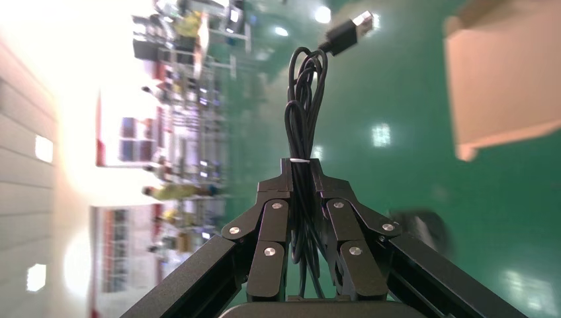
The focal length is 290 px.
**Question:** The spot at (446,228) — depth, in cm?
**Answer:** approx. 62.0 cm

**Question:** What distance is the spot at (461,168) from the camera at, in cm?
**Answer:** approx. 59.1 cm

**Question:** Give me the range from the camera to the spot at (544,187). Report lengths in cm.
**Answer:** approx. 45.6 cm

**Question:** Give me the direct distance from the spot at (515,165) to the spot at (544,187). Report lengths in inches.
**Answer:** approx. 2.1 in

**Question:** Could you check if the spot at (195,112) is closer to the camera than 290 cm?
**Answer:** no

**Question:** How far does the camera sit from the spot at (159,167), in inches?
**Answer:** approx. 196.4 in

